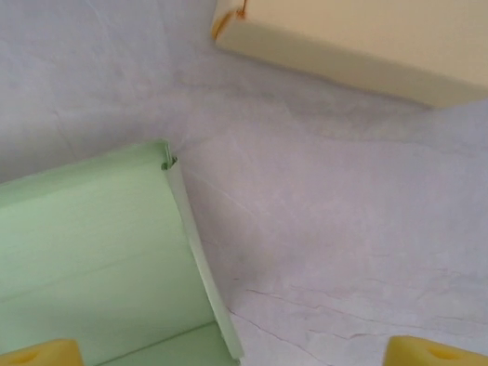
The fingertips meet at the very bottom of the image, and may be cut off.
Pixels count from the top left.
Q: As viewed from the wrist camera, by how much is the box at (440, 50) above or below the gripper's line in inches? Answer in a sentence.
A: That's 2.7 in up, gripper frame.
Q: Which direction, left or right, aligns the end effector with the box at (440, 50)? Tell me briefly.
A: The box at (440, 50)? right.
